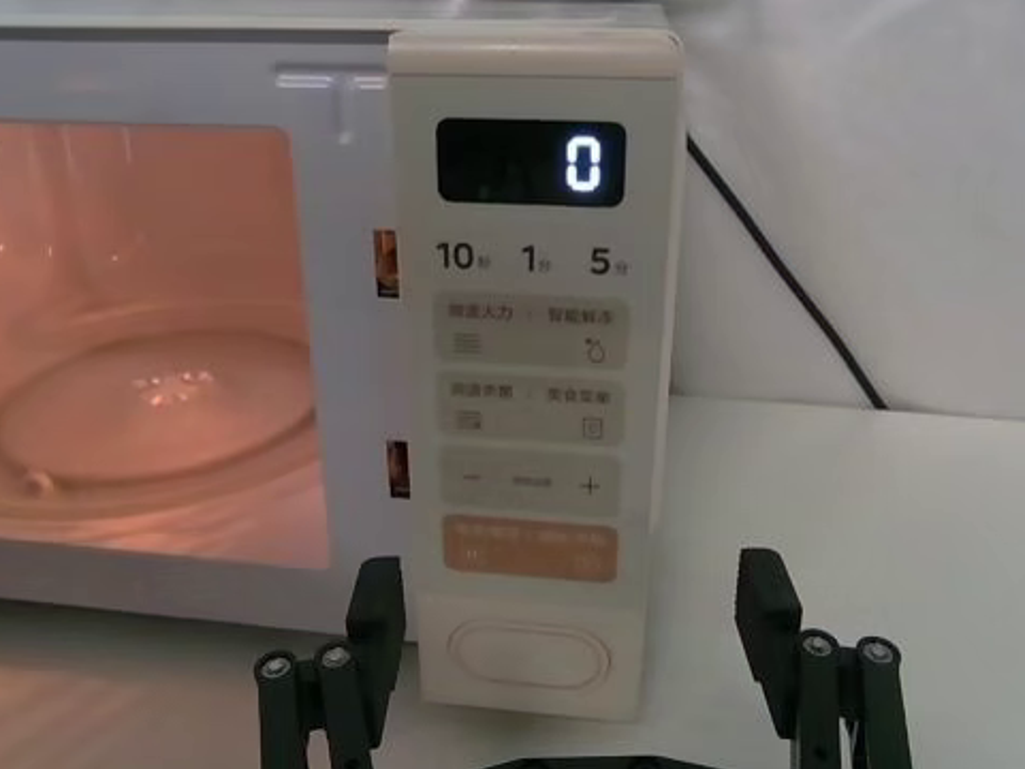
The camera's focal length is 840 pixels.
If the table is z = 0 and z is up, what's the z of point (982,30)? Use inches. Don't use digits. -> Nine inches
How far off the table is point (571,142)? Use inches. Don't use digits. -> Nine inches
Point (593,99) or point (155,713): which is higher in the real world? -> Point (593,99)
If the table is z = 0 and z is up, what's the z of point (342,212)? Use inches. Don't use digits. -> Eight inches
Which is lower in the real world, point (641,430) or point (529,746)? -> Point (529,746)
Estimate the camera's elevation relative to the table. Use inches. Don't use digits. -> Eleven inches
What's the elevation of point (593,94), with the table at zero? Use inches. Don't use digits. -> Nine inches
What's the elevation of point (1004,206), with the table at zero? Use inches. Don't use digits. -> Six inches
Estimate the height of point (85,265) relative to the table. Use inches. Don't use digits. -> Three inches
